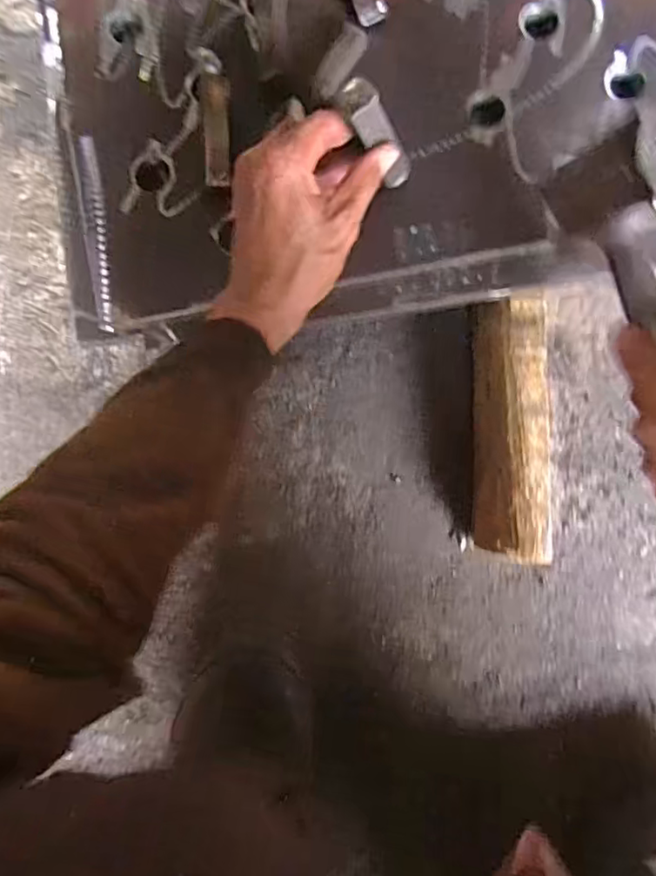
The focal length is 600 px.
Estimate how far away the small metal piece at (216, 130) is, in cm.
40.0
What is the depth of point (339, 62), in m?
0.407
